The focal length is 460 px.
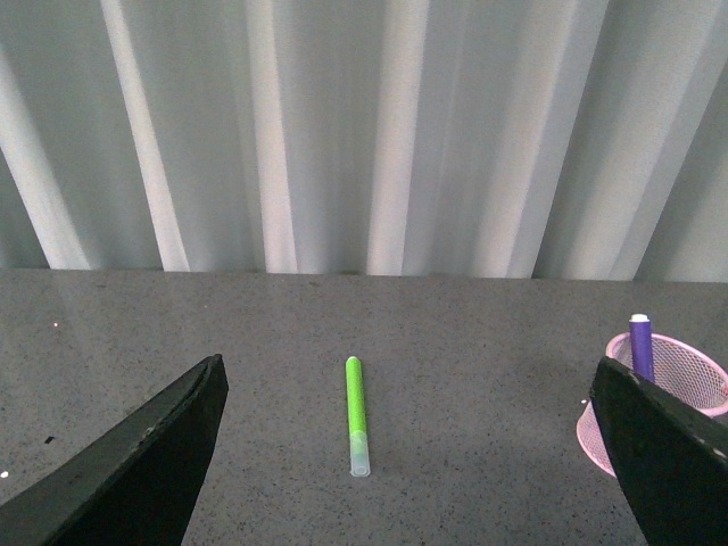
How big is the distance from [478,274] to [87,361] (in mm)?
527

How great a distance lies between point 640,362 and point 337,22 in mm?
467

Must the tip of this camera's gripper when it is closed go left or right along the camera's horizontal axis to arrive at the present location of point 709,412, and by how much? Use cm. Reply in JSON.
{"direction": "right", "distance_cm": 25.1}

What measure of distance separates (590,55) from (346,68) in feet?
0.92

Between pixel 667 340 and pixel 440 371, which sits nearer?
pixel 667 340

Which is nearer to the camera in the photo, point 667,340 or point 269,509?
point 269,509

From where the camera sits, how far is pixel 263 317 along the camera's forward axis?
567 mm

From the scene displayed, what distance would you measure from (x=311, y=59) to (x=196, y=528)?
47.8 centimetres

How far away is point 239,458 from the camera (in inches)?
15.43

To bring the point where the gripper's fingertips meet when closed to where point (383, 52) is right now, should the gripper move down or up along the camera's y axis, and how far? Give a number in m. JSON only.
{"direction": "up", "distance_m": 0.278}

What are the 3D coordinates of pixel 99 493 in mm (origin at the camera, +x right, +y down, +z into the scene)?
(-36, 29, 61)

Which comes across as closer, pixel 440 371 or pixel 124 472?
pixel 124 472

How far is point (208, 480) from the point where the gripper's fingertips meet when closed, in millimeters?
337

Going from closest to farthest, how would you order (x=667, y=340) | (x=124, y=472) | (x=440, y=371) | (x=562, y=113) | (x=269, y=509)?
1. (x=124, y=472)
2. (x=269, y=509)
3. (x=667, y=340)
4. (x=440, y=371)
5. (x=562, y=113)

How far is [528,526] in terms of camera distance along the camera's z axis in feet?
1.15

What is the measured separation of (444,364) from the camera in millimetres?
506

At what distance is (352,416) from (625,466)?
355 mm

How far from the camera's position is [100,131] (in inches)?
22.96

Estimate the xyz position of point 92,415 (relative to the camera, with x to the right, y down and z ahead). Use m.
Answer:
(-0.257, 0.129, 0.427)

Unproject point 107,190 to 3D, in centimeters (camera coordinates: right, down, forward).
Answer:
(-35.7, -12.4, 62.8)

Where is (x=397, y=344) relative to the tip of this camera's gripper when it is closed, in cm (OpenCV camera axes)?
(3.1, 5.4, 43.2)

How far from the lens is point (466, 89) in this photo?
21.91 inches

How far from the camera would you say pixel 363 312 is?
23.12 inches

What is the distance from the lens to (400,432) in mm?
424

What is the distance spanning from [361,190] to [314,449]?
1.163 feet

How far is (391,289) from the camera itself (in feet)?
2.09

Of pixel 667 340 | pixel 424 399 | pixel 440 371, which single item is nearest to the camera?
pixel 667 340
